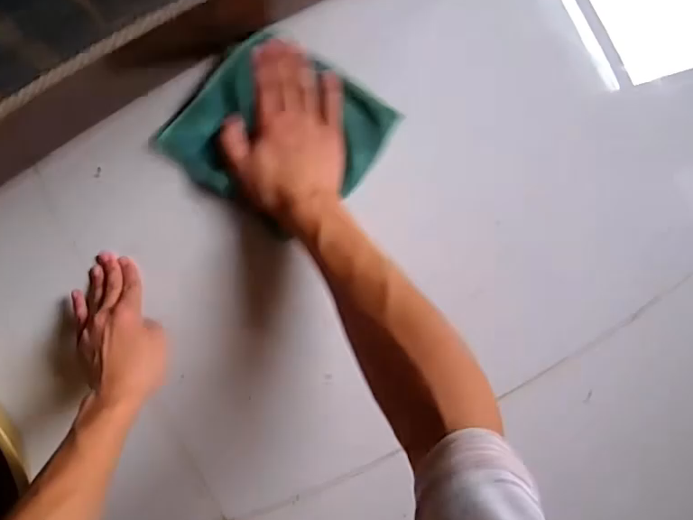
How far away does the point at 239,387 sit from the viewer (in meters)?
0.564

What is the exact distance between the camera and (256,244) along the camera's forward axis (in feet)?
1.791

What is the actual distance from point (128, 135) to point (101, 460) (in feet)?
1.059

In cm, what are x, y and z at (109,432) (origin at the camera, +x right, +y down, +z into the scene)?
(-18.2, 13.9, 39.3)

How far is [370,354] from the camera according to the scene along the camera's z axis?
419 millimetres

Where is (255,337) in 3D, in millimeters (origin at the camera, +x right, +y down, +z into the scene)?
(-93, 80, 561)

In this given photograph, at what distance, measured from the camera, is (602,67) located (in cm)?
270.5

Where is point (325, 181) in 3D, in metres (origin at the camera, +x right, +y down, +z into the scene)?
(-0.018, -0.072, 0.511)

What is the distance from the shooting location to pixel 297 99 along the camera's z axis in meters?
0.518

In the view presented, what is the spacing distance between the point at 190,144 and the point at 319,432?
12.98 inches

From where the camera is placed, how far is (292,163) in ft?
1.641

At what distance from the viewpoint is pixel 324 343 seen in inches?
22.46

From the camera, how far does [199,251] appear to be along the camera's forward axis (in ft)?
1.762

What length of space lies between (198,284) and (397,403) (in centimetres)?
25.4

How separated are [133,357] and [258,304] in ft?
0.484

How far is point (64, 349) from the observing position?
0.534m
